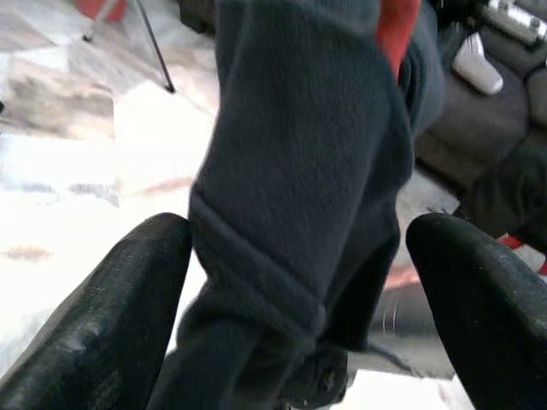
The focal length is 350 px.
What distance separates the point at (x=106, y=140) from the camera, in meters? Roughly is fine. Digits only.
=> 1.08
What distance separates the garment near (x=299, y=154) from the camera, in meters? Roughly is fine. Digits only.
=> 0.08
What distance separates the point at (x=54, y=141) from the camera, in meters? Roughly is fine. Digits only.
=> 1.02
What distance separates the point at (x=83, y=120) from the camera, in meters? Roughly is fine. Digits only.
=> 1.09
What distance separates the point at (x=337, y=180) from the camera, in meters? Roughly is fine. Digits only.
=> 0.08
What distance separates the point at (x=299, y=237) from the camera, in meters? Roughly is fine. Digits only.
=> 0.08
